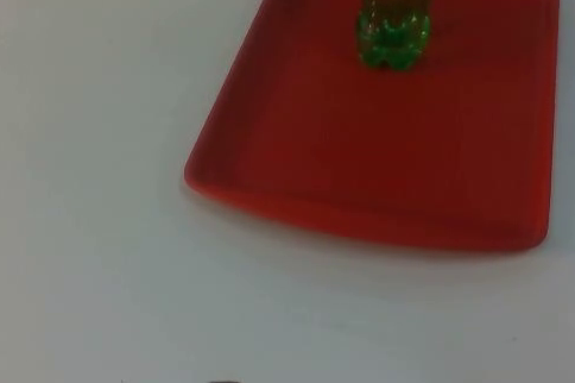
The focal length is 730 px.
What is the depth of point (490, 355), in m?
0.44
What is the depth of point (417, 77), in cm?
60.2
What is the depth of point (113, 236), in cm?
51.0
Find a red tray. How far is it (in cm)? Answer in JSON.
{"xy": [429, 155], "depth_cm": 54.4}
